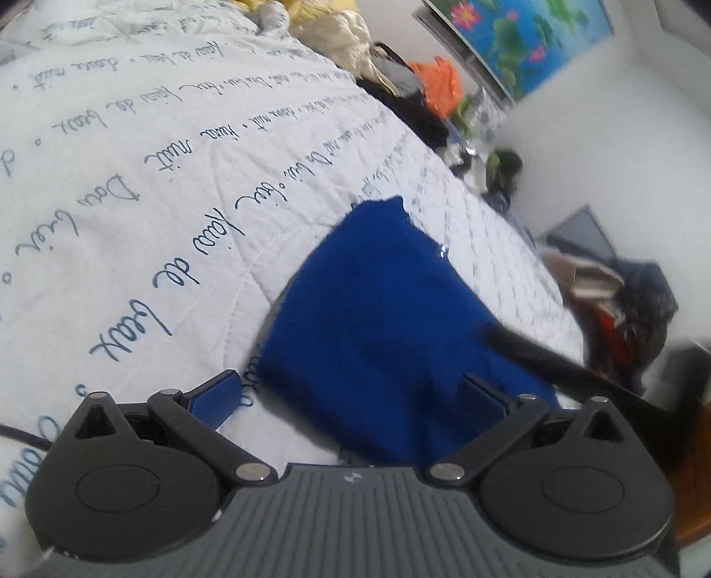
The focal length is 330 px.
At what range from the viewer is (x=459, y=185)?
0.75 m

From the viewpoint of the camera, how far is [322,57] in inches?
22.03

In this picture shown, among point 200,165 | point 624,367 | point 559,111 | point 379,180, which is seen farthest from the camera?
point 559,111

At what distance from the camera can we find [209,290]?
0.17 metres

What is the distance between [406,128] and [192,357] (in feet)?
2.42

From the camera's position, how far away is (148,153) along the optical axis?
18.0 cm

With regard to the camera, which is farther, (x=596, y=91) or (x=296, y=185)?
(x=596, y=91)

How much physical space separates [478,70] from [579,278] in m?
1.71

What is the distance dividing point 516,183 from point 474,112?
89.9 cm

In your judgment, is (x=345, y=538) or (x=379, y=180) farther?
(x=379, y=180)

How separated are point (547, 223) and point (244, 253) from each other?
2.86 metres

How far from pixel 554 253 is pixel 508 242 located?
4.327ft

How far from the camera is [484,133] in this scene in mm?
2282

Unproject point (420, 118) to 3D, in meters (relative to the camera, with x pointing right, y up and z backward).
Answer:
(0.193, 0.488, -0.792)

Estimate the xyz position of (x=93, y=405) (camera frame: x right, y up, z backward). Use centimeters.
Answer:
(-7.6, -3.2, -7.4)

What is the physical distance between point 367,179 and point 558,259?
70.63 inches

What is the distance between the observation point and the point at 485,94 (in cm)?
205.8

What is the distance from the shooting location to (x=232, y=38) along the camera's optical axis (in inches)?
13.86

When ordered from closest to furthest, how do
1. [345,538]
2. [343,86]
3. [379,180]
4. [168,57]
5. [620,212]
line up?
[345,538], [168,57], [379,180], [343,86], [620,212]

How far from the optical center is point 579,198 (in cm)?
216.7

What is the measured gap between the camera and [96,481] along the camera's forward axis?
4.5cm

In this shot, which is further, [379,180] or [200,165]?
[379,180]

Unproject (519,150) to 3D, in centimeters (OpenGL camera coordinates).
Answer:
(163.0, 141.3, -264.7)
